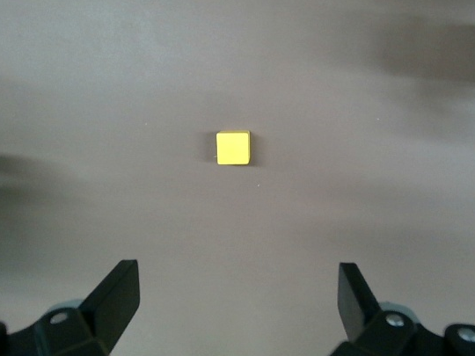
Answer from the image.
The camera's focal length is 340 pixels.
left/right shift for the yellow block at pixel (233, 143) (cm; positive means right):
-3.4
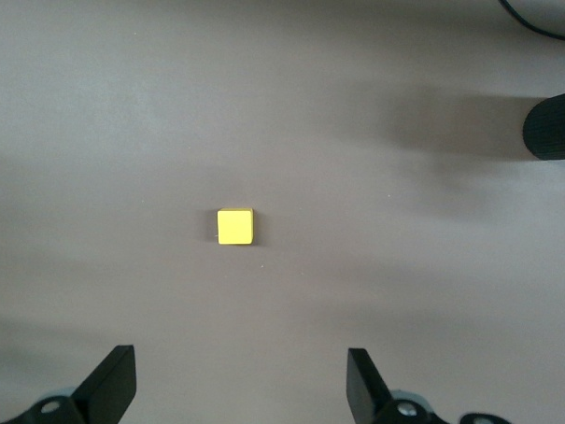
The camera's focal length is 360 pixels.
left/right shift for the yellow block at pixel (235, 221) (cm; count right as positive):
-3.4
